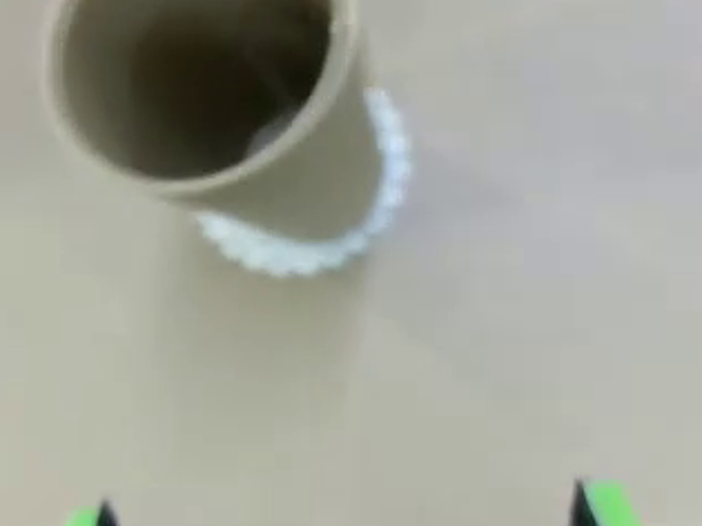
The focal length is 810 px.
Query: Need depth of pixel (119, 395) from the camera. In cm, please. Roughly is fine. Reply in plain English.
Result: The camera sees pixel (119, 395) at a depth of 36 centimetres.
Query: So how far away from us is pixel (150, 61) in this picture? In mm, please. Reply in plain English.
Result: Looking through the camera, pixel (150, 61) is about 259 millimetres away.
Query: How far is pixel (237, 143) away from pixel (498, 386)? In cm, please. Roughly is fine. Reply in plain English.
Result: Pixel (237, 143) and pixel (498, 386) are 15 centimetres apart.
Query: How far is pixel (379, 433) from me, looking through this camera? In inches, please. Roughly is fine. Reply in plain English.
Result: Looking through the camera, pixel (379, 433) is about 14 inches away.
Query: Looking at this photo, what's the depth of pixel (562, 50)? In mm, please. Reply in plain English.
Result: In this image, the depth of pixel (562, 50) is roughly 351 millimetres.
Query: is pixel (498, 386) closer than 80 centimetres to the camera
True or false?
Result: True
